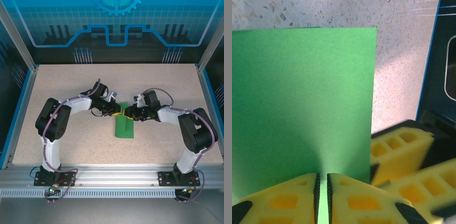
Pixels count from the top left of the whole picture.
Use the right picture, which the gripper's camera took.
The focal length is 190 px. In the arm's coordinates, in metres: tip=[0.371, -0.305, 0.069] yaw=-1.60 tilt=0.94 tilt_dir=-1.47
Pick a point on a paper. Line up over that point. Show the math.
Paper: at (283, 90)
Spot straight below the gripper: (323, 182)
Offset right in the picture ≈ -0.012 m
Offset up in the picture ≈ 0.049 m
Picture right, in the arm's axes = (cos(yaw), sin(yaw)) = (cos(-1.60), sin(-1.60)) = (-0.029, -1.000)
Picture up, in the arm's axes = (-sin(yaw), cos(yaw)) = (1.000, -0.029)
Move = offset right · picture right + offset up · picture up = -0.012 · (-0.029, -1.000) + 0.049 · (1.000, -0.029) = (0.049, 0.011) m
Goal = tip + move = (0.371, -0.305) + (0.049, 0.011) = (0.420, -0.294) m
Length of the move = √(0.049² + 0.011²) = 0.050 m
Lined up before the move (within 0.02 m)? 0.050 ≥ 0.02, so no
